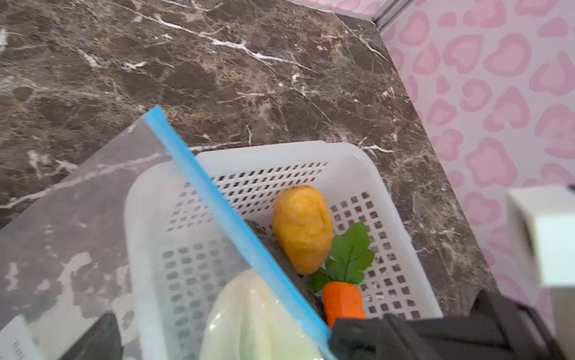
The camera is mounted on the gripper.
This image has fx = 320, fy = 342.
farther item, pixel (370, 311) vs pixel (258, 87) ... pixel (258, 87)
farther item, the green leaf at (348, 256) vs pixel (218, 357) ... green leaf at (348, 256)
depth to pixel (73, 105) (cm) ... 30.8
pixel (31, 3) depth estimate (cm) ... 31.5
pixel (28, 44) z-depth (cm) ... 30.0
pixel (388, 254) ↔ the green leaf at (348, 256) distance (cm) ... 4.0
Distance (pixel (73, 105), pixel (28, 44)) (cm) ... 8.0
